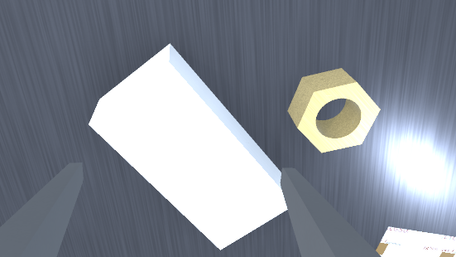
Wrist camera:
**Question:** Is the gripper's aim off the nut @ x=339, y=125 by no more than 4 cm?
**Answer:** No

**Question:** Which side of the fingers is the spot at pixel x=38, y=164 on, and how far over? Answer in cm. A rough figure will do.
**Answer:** Left 9 cm

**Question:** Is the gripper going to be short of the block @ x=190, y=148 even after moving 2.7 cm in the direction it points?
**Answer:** Yes

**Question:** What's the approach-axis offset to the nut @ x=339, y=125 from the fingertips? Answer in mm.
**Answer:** 76 mm

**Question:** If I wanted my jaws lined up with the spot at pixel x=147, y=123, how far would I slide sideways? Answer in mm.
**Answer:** Left 18 mm

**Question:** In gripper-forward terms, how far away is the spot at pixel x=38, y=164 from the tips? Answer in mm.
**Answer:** 83 mm

